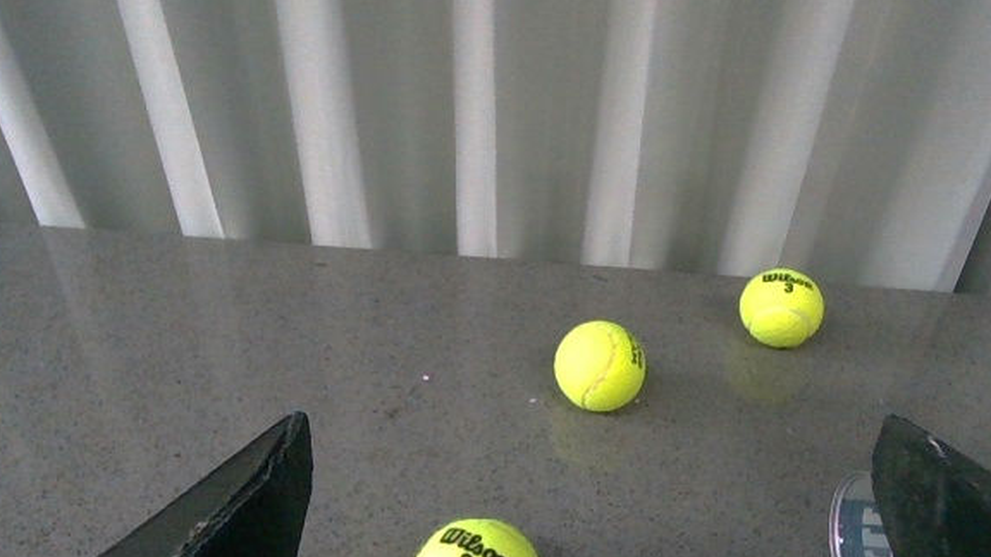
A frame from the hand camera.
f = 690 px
the lettered ball near (783, 298) width, estimated: 7 centimetres
the lettered ball near (783, 298) camera range: 57 centimetres
